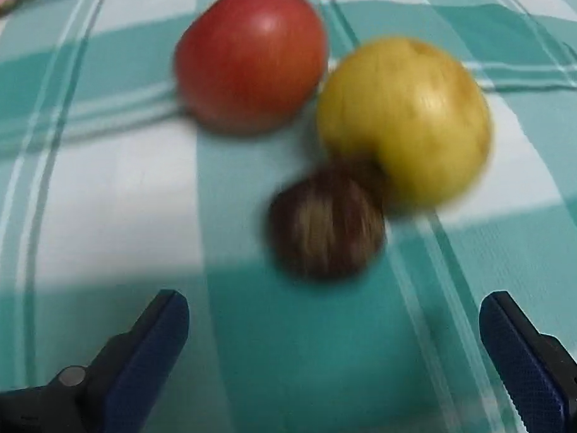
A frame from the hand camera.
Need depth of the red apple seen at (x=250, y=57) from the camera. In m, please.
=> approx. 0.136 metres
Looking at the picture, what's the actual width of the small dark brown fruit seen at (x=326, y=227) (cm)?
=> approx. 4.2 centimetres
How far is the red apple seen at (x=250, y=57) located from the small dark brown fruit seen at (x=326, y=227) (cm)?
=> approx. 6.8 centimetres
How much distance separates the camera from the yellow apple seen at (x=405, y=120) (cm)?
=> approx. 11.8 centimetres
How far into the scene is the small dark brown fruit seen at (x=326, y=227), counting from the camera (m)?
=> approx. 0.128 metres
